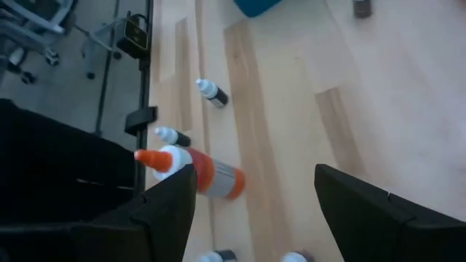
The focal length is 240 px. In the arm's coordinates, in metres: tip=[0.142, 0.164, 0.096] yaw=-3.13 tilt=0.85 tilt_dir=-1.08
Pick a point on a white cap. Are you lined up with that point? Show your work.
White cap: at (207, 87)
Where the gripper would land if it went straight down: (307, 197)
Gap right in the image ≈ -0.088 m
Gap up in the image ≈ 0.115 m
Image right, in the arm's axes = (cos(yaw), sin(yaw)) = (cos(-3.13), sin(-3.13)) = (-1.000, -0.012)
Image up, in the arm's axes = (-sin(yaw), cos(yaw)) = (0.012, -1.000)
Move = gap right × image right + gap up × image up = -0.088 × (-1.000, -0.012) + 0.115 × (0.012, -1.000) = (0.089, -0.114) m
Goal = tip + move = (0.142, 0.164) + (0.089, -0.114) = (0.231, 0.050) m
Distance to move = √(0.089² + (-0.114)²) = 0.145 m
Lined up (within 0.02 m)? 0.145 ≥ 0.02, so no
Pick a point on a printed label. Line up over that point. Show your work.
Printed label: at (222, 185)
Where the gripper would land if it went straight down: (307, 197)
Gap right in the image ≈ -0.065 m
Gap up in the image ≈ 0.010 m
Image right, in the arm's axes = (cos(yaw), sin(yaw)) = (cos(-3.13), sin(-3.13)) = (-1.000, -0.012)
Image up, in the arm's axes = (-sin(yaw), cos(yaw)) = (0.012, -1.000)
Move = gap right × image right + gap up × image up = -0.065 × (-1.000, -0.012) + 0.010 × (0.012, -1.000) = (0.065, -0.009) m
Goal = tip + move = (0.142, 0.164) + (0.065, -0.009) = (0.207, 0.155) m
Distance to move = √(0.065² + (-0.009)²) = 0.066 m
Lined up before the move (within 0.02 m)? 0.066 ≥ 0.02, so no
